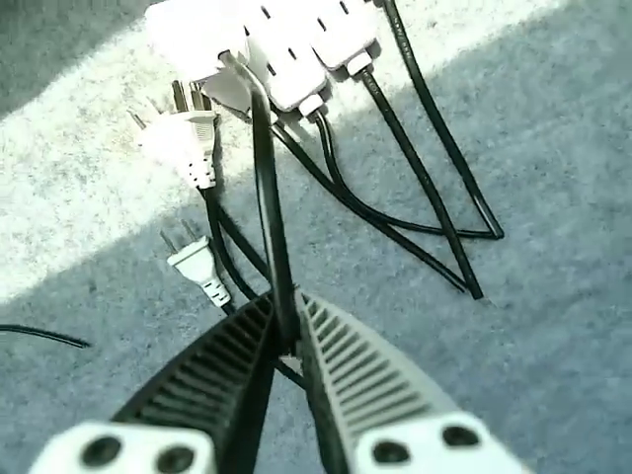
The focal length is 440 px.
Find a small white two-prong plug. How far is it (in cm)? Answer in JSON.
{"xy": [194, 261], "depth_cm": 23.9}
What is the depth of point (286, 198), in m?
0.24
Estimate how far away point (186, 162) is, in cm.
23.2
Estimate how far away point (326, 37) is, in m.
0.20
